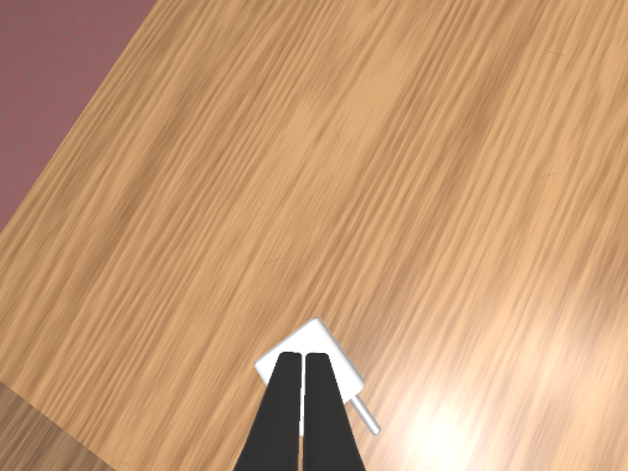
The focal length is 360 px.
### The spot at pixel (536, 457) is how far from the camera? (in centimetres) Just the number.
14.4

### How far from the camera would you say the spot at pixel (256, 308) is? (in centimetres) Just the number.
17.4

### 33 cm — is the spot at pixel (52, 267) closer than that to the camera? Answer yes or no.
Yes

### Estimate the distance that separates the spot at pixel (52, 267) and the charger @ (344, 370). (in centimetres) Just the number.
16.6

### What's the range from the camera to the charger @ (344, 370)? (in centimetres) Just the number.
14.6

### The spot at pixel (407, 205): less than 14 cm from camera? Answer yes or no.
No

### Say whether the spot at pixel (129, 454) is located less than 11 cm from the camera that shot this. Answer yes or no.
No

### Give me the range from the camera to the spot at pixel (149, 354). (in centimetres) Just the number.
17.6

